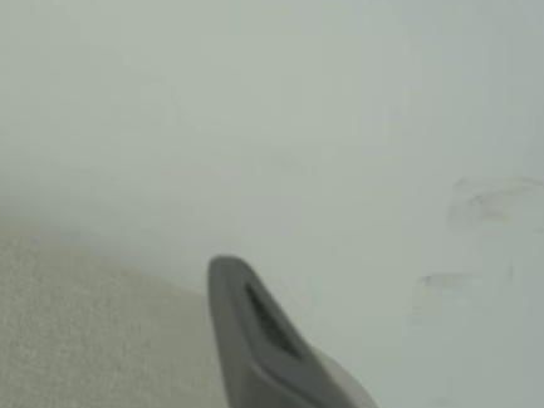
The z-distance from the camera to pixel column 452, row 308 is 700 millimetres.
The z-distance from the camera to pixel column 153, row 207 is 585 millimetres.
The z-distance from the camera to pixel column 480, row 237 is 659 millimetres.
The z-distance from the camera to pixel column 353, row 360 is 719 millimetres.
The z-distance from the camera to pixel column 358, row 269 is 657 millimetres.
